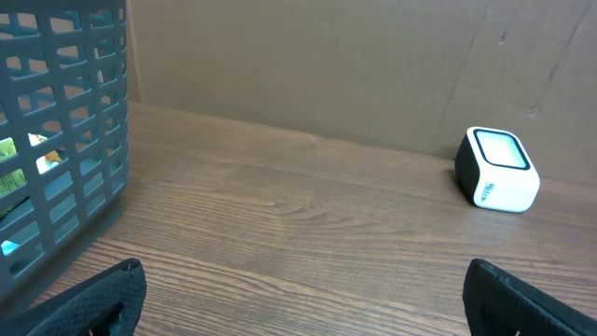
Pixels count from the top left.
1. teleop check: sideways distance from claw to the basket at <62, 36> in inches?
left 6.5 in
2. How far forward along the gripper's pointing direction does the basket at <62, 36> sit relative to the gripper's fingertips in inches?
6.1 in
3. The basket at <62, 36>: how far above or below the gripper axis, as the wrist camera sees it in inches?
up 2.5 in
